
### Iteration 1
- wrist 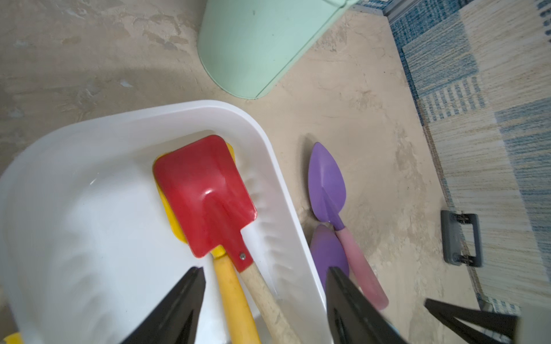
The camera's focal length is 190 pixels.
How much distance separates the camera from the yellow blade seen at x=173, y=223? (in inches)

6.5 inches or so.


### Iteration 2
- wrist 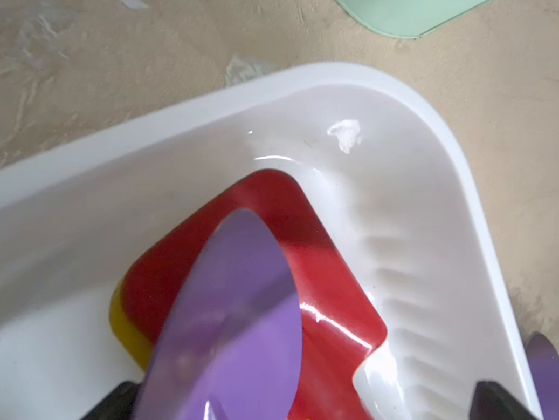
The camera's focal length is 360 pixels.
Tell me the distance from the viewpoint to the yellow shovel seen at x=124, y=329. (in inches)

The yellow shovel seen at x=124, y=329 sits about 4.6 inches away.

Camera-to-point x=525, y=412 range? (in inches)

I'd say 2.9 inches.


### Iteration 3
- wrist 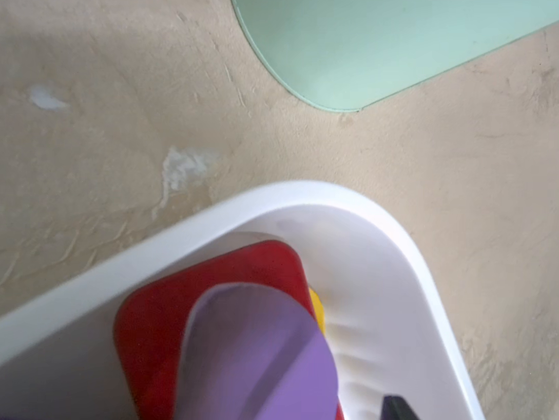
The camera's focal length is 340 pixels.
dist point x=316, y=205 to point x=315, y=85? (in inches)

That's roughly 3.2 inches.


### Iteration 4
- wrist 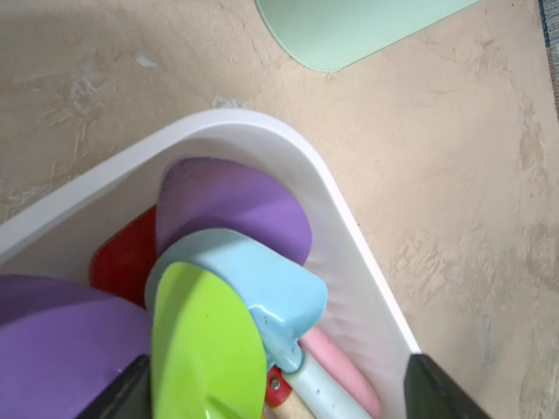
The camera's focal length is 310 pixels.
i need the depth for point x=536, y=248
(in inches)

Maybe 16.4 inches.

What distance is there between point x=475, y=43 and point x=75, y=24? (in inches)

Around 15.1 inches, point to point.

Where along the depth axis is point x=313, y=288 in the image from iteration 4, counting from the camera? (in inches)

Estimated at 5.4 inches.

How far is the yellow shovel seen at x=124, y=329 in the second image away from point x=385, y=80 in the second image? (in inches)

~4.1 inches

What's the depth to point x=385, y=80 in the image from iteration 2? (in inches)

Looks like 3.9 inches.

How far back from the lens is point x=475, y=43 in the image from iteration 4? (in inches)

Looks like 13.3 inches.

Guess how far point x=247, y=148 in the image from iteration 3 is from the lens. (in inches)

I'd estimate 5.8 inches.

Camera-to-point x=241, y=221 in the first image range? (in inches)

7.3 inches from the camera.

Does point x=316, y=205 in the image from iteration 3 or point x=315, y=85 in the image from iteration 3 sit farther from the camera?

Point x=315, y=85 in the image from iteration 3 is further away.

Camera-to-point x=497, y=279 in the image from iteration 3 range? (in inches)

I'd estimate 9.4 inches.

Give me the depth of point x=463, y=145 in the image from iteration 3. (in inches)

Its depth is about 9.1 inches.

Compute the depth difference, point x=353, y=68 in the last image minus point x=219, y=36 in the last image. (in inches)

By about 2.3 inches.

